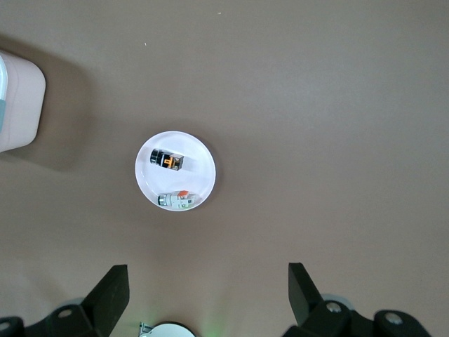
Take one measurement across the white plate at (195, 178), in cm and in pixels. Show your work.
Real size ~ 18.2 cm
Opposite edges: (135, 171), (215, 171)
Apparent size = 215 - 135 = 80 px
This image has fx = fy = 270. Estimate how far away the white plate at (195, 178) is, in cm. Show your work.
Distance from the camera = focal length * real size / apparent size = 270 * 18.2 / 80 = 61.4 cm
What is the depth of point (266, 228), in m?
0.64
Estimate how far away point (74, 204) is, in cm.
67.2
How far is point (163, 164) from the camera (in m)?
0.59
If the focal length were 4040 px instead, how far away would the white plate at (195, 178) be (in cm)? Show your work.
Distance from the camera = focal length * real size / apparent size = 4040 * 18.2 / 80 = 919.1 cm
